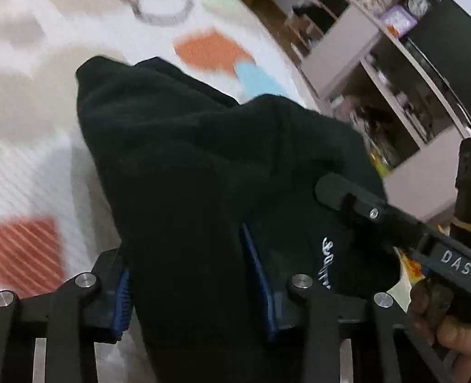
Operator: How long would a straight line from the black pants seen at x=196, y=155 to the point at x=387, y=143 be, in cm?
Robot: 161.4 centimetres
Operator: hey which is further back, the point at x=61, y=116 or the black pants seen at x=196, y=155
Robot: the point at x=61, y=116
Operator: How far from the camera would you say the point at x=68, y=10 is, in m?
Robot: 0.228 metres
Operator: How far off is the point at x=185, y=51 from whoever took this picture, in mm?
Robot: 293 millimetres
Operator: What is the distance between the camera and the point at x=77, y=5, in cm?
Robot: 24.0 centimetres
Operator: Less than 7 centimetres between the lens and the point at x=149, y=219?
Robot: nope
